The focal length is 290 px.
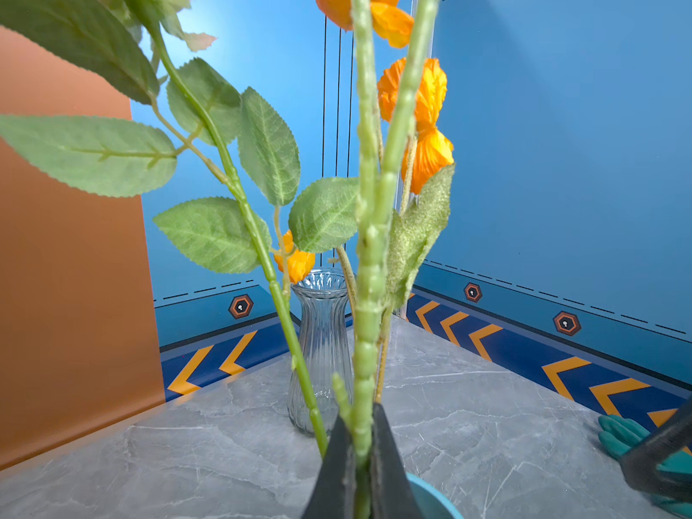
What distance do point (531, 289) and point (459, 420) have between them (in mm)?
314

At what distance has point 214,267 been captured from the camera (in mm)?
140

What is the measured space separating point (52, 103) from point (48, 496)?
16.67 inches

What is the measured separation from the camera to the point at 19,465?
1.290ft

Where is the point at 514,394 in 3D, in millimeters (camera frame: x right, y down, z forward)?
(313, 234, 526)

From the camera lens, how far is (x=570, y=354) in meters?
0.565

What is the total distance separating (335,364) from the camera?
0.427 meters

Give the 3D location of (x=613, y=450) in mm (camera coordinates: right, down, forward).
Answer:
(386, 256, 402)

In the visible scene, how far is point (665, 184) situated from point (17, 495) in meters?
0.953

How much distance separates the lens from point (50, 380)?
41.4 cm

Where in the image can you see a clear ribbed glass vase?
(320, 350)

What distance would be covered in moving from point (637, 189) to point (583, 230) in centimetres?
9.5

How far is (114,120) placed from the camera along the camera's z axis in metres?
0.124

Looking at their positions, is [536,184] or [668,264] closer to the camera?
[668,264]

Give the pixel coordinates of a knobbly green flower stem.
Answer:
(368, 315)

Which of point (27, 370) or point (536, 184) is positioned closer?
point (27, 370)

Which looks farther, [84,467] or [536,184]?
[536,184]

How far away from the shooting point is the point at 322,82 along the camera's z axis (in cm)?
58.3

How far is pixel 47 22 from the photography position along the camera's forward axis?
10.5cm
